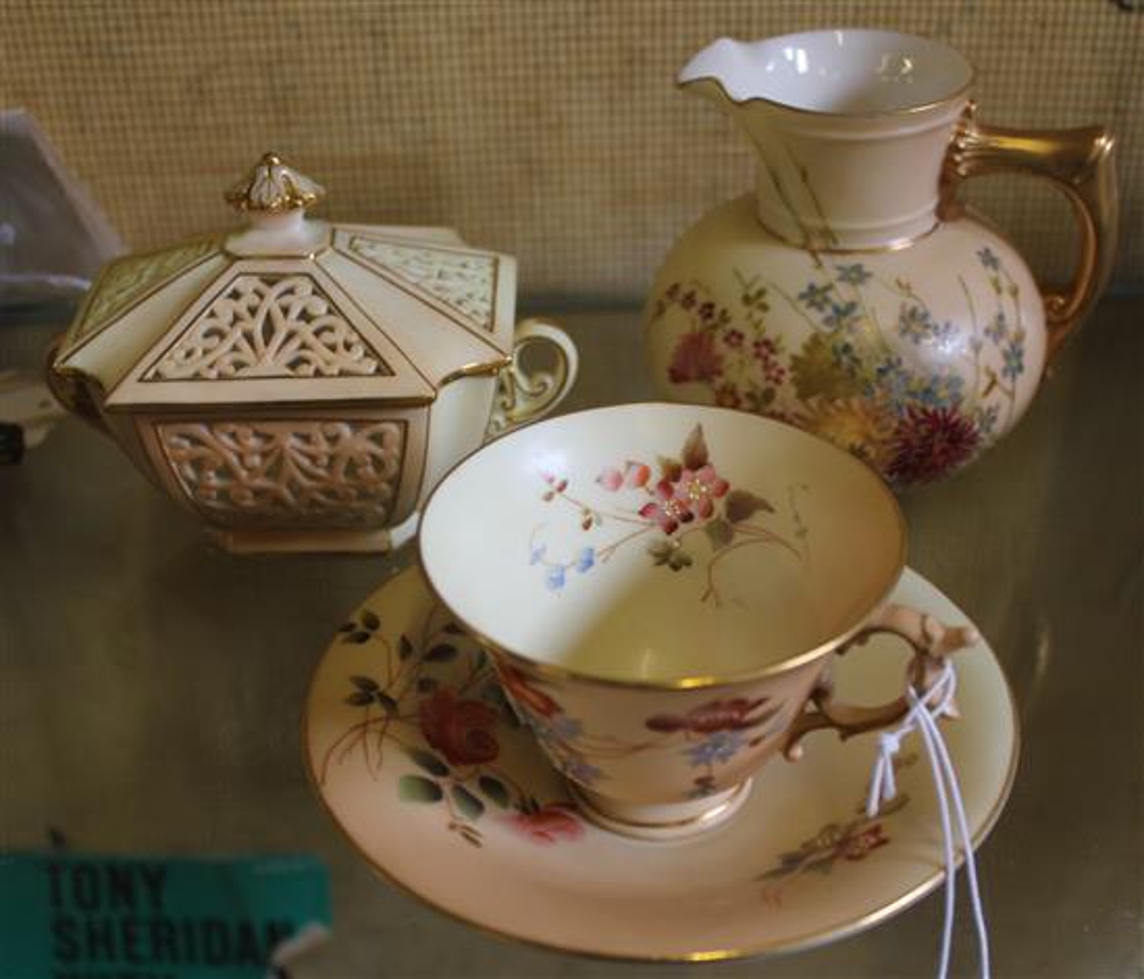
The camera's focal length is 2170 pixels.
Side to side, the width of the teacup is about 12.0 centimeters.
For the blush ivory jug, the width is 11.4 centimeters.
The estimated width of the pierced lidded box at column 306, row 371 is 12.0 centimeters.
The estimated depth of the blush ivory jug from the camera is 50.7 centimeters.
